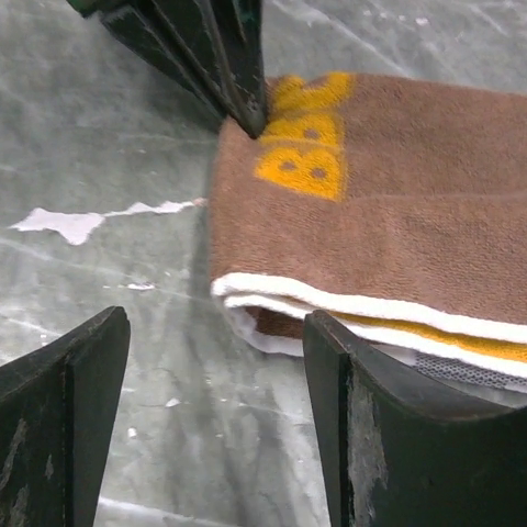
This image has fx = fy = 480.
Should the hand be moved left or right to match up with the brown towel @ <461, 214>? right
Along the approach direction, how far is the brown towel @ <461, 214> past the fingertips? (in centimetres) 5.5
